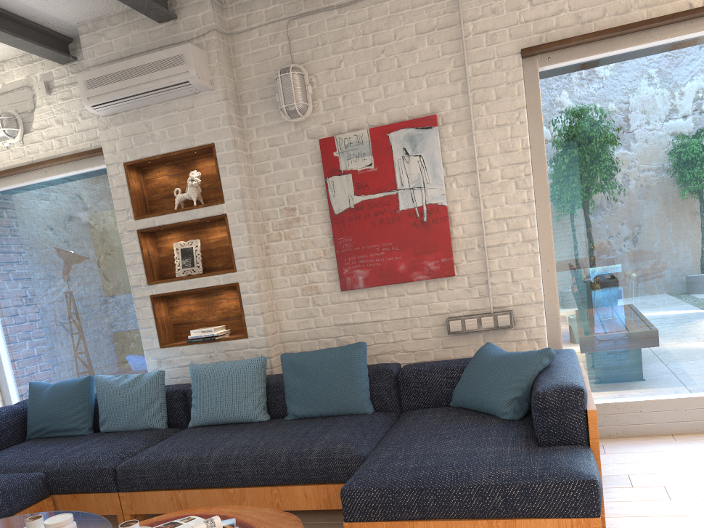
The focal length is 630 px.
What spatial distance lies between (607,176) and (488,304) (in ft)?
3.24

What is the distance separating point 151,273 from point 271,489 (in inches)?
79.0

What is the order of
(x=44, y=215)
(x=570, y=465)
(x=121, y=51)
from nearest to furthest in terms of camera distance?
(x=570, y=465)
(x=121, y=51)
(x=44, y=215)

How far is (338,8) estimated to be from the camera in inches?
162

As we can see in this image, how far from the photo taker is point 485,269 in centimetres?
391

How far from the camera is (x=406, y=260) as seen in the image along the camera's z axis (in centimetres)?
402

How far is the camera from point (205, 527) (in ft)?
6.03

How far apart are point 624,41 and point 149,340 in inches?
136

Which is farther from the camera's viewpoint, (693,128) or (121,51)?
(121,51)

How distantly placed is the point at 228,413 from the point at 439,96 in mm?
2260

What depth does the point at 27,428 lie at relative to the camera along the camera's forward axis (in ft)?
13.9

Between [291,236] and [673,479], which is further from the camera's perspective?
[291,236]

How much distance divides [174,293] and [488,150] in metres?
2.23

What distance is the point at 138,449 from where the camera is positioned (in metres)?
3.59

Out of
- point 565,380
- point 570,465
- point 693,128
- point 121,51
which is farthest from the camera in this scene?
point 121,51

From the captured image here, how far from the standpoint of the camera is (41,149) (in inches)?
189

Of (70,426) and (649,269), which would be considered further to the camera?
(70,426)

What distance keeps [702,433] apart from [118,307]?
4.07 m

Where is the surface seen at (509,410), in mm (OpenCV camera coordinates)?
(766, 702, 2986)

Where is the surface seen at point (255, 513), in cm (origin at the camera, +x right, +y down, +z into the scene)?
(-35, 88, 214)

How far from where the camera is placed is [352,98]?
13.5ft

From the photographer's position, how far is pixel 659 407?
3674mm

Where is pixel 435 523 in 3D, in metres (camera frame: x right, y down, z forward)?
(0.33, 1.00, 2.34)
